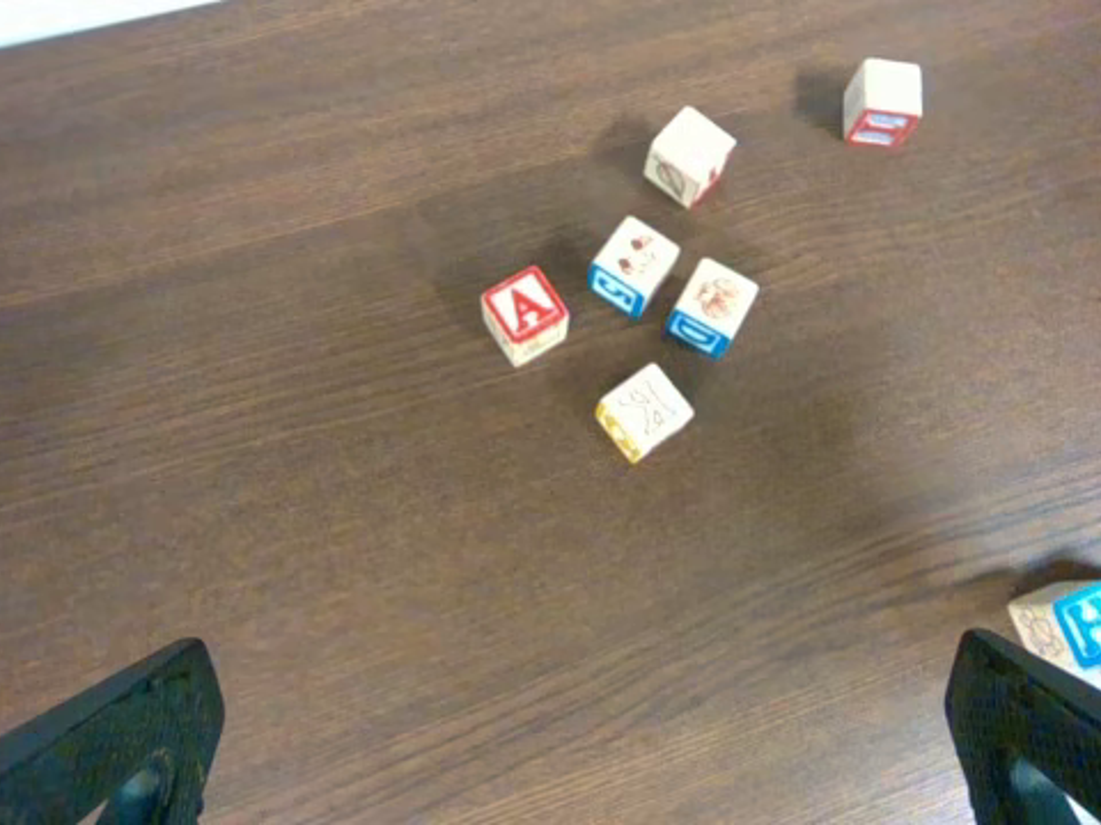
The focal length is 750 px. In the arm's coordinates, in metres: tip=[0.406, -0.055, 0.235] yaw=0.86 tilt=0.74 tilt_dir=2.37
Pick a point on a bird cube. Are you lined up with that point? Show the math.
Bird cube: at (636, 260)
Going straight down, the gripper lands at: (555, 644)
Offset right in the image ≈ 0.034 m
Offset up in the image ≈ 0.174 m
Image right, in the arm's axes = (cos(yaw), sin(yaw)) = (cos(0.86), sin(0.86)) = (0.652, 0.758)
Image up, in the arm's axes = (-sin(yaw), cos(yaw)) = (-0.758, 0.652)
Move = offset right * image right + offset up * image up = 0.034 * (0.652, 0.758) + 0.174 * (-0.758, 0.652) = (-0.110, 0.139) m
Target = tip + move = (0.406, -0.055) + (-0.110, 0.139) = (0.296, 0.084) m
Length of the move = sqrt((-0.110)^2 + 0.139^2) = 0.177 m
Lined up (within 0.02 m)? 0.177 >= 0.02, so no
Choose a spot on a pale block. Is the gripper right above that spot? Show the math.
Pale block: at (645, 411)
Going straight down, the gripper lands at: (555, 644)
Offset right in the image ≈ 0.037 m
Offset up in the image ≈ 0.099 m
Image right, in the arm's axes = (cos(yaw), sin(yaw)) = (cos(0.86), sin(0.86)) = (0.652, 0.758)
Image up, in the arm's axes = (-sin(yaw), cos(yaw)) = (-0.758, 0.652)
Move = offset right * image right + offset up * image up = 0.037 * (0.652, 0.758) + 0.099 * (-0.758, 0.652) = (-0.051, 0.093) m
Target = tip + move = (0.406, -0.055) + (-0.051, 0.093) = (0.355, 0.038) m
Length of the move = sqrt((-0.051)^2 + 0.093^2) = 0.106 m
Lined up (within 0.02 m)? 0.106 >= 0.02, so no
